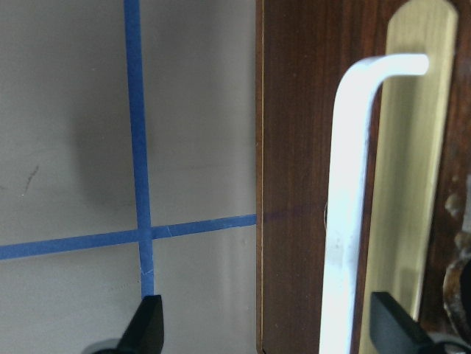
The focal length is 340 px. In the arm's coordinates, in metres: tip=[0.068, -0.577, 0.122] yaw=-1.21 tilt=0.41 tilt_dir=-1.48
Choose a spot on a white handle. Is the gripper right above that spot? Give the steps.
White handle: pixel (350, 184)
Spot straight below the gripper: (191, 218)
Gap right in the image ≈ 0.021 m
Gap up in the image ≈ 0.059 m
Image right, in the arm's axes = (cos(yaw), sin(yaw)) = (cos(-1.21), sin(-1.21)) = (0.353, -0.936)
Image up, in the arm's axes = (-sin(yaw), cos(yaw)) = (0.936, 0.353)
Move = gap right × image right + gap up × image up = 0.021 × (0.353, -0.936) + 0.059 × (0.936, 0.353) = (0.063, 0.001) m
Target = tip + move = (0.068, -0.577) + (0.063, 0.001) = (0.131, -0.576) m
Distance to move = √(0.063² + 0.001²) = 0.063 m
Lined up (within 0.02 m)? 0.063 ≥ 0.02, so no
